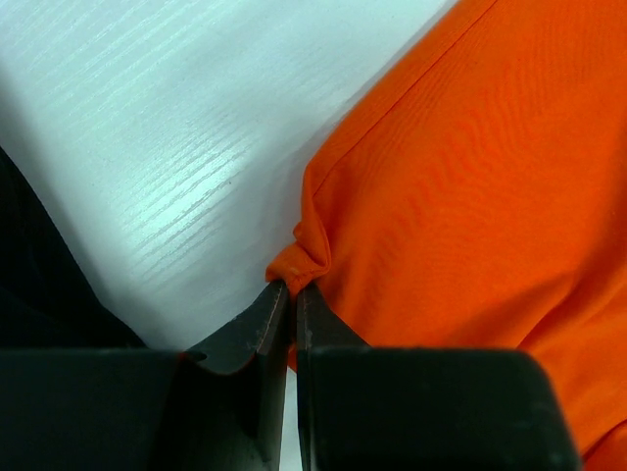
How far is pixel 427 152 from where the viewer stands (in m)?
0.14

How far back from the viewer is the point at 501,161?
0.476 ft

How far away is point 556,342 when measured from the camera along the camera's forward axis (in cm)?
16.4

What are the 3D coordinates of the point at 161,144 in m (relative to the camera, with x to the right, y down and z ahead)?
(-0.051, -0.034, 0.132)

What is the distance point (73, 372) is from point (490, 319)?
0.525 ft

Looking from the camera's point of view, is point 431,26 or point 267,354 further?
point 431,26

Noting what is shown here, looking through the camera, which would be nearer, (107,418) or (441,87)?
(107,418)

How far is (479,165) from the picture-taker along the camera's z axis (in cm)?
14.4

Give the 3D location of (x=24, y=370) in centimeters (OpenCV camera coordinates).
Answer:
(-2.5, 1.1, 3.3)

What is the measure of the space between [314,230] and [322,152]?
0.03 meters

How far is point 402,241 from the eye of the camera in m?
0.15

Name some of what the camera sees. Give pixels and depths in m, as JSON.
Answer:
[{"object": "orange t-shirt", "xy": [470, 196], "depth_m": 0.146}]

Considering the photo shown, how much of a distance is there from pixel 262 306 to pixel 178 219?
53 millimetres

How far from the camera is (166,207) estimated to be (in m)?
0.14

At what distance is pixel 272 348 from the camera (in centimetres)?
8.2

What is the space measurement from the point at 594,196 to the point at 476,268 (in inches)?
2.19

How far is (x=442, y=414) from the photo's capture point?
0.03 m
